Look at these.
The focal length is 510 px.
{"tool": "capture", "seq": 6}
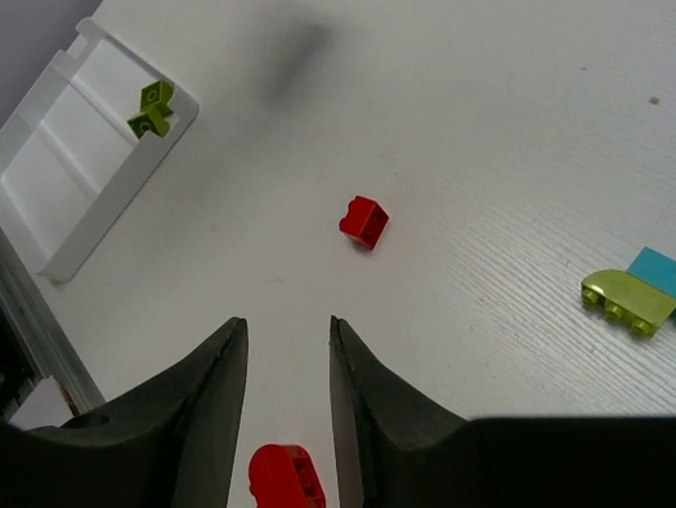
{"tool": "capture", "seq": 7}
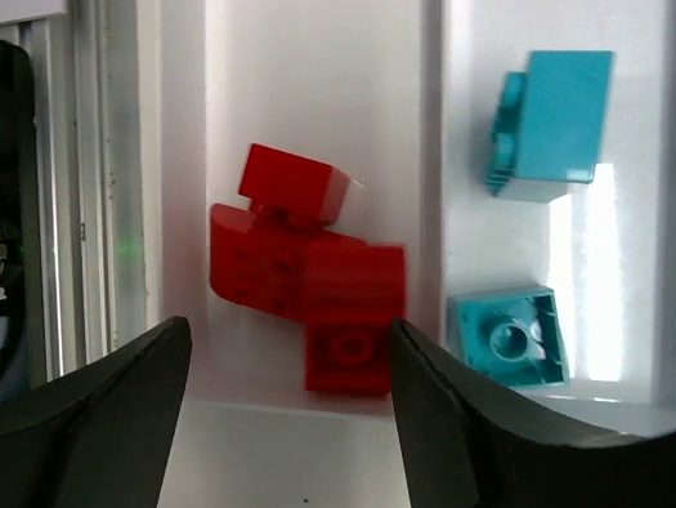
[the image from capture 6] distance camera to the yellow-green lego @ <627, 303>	11.9in.
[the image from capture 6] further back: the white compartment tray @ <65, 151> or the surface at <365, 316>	The white compartment tray @ <65, 151>.
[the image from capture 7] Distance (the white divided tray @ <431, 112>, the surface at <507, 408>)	5.3in.
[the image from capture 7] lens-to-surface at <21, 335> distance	9.2in.
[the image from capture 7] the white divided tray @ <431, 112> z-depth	7.6in.
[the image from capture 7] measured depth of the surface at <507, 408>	3.4in.
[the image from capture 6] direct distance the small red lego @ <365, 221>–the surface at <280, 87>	8.3in.
